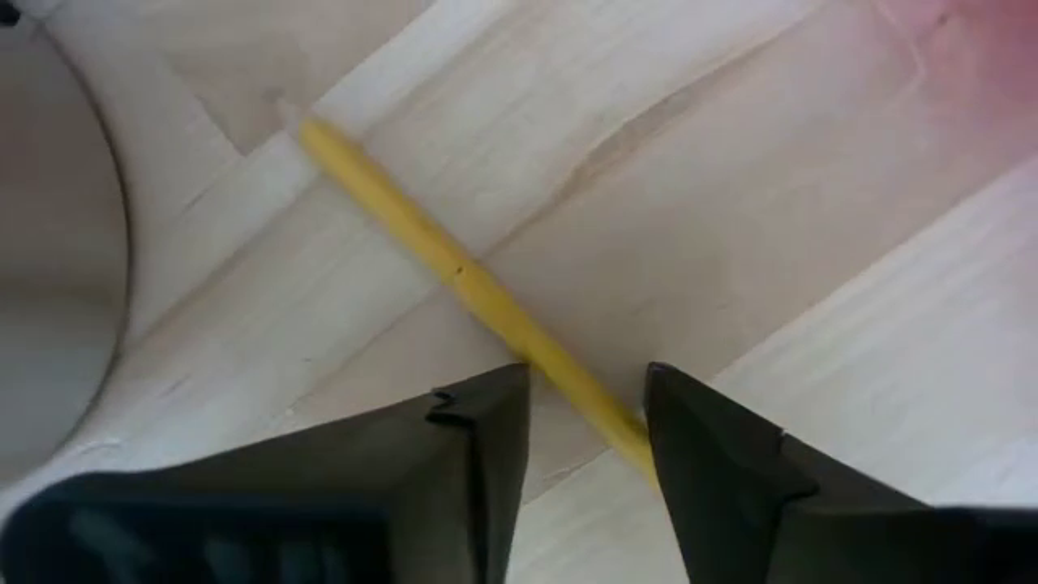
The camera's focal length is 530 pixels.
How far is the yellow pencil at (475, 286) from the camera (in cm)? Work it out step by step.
True span: about 9.5 cm
Opposite edges: (282, 100), (651, 456)
Apparent span = sqrt((651 - 282)^2 + (456 - 100)^2) = 513 px
Distance = focal length * true span / apparent span = 530 * 9.5 / 513 = 9.8 cm
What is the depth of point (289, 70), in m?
0.093
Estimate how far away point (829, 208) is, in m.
0.094
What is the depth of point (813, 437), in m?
0.100
